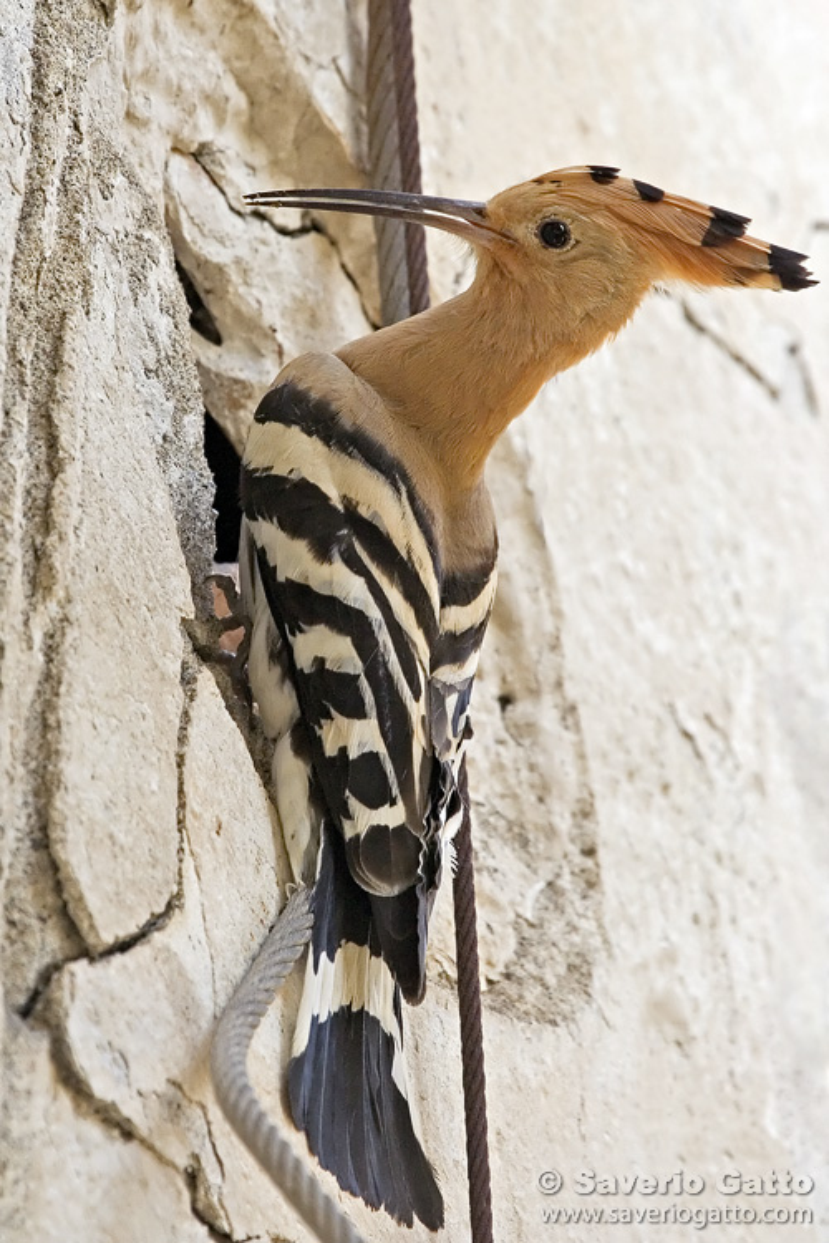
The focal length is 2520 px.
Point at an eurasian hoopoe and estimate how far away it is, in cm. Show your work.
Pixel: (415, 597)
Opposite edges: (315, 1152), (514, 191)
Size in pixels = √((514 - 315)² + (1152 - 191)²) = 981 px
Real size ≈ 21.5 cm
Distance = focal length · real size / size in pixels = 2520 · 21.5 / 981 = 55.2 cm
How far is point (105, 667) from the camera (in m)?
0.491
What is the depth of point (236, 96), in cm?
65.3
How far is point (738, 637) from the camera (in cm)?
73.9
